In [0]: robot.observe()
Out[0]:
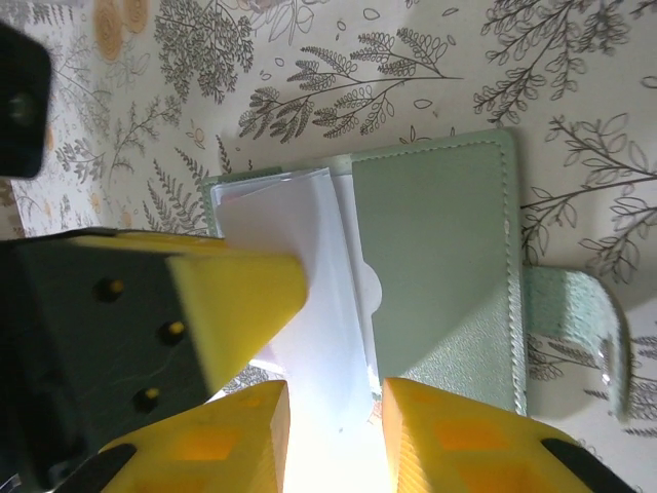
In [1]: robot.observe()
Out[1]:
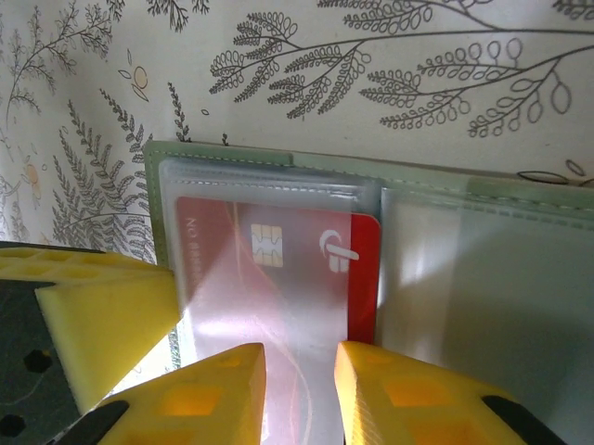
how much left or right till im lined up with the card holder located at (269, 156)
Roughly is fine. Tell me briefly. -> 1 centimeter to the left, roughly.
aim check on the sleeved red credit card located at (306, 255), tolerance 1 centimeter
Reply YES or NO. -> NO
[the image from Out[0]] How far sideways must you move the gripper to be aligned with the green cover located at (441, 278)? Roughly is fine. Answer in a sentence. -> That's 4 centimeters to the right.
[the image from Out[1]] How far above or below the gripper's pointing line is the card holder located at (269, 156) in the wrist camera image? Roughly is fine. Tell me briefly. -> A correction of 5 centimeters up.
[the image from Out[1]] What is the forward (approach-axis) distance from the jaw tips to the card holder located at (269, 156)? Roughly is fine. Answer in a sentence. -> The card holder located at (269, 156) is 3 centimeters ahead.
